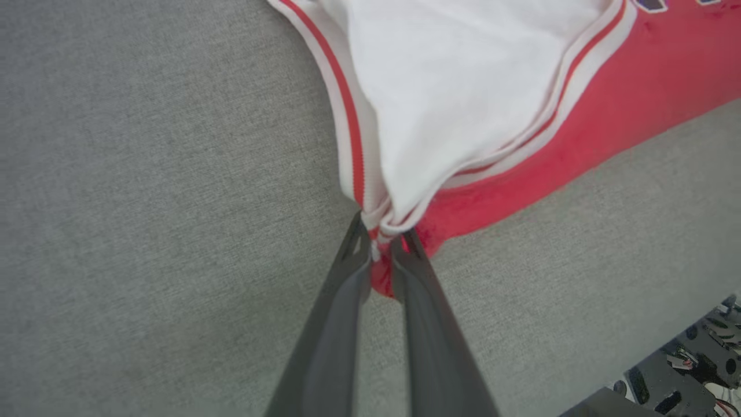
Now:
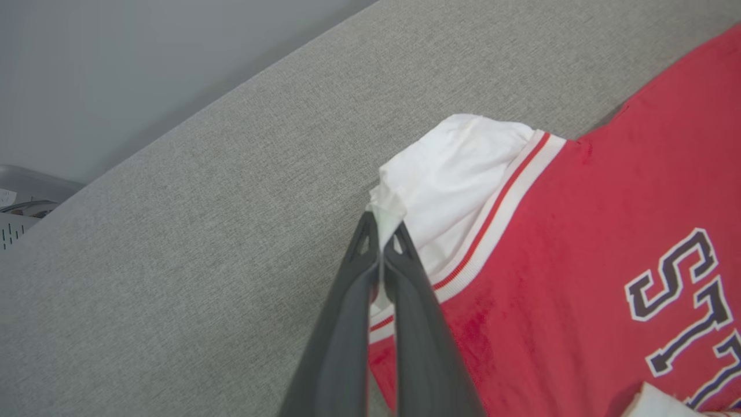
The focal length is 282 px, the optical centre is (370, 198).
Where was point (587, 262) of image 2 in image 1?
out of view
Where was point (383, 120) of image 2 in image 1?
out of view
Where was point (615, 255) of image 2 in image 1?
out of view
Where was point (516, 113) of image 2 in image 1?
out of view
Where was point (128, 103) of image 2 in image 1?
out of view
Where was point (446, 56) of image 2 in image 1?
out of view
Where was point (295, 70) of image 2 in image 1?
out of view
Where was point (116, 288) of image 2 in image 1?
out of view
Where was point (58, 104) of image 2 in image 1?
out of view
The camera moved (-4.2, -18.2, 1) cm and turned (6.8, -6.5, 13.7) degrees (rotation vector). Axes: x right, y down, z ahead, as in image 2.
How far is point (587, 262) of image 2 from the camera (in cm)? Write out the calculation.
Same point in image 1: out of view, so can't triangulate
Estimated depth ≈ 16.4 cm
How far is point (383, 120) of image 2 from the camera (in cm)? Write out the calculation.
Same point in image 1: out of view, so can't triangulate
Estimated depth ≈ 19.5 cm
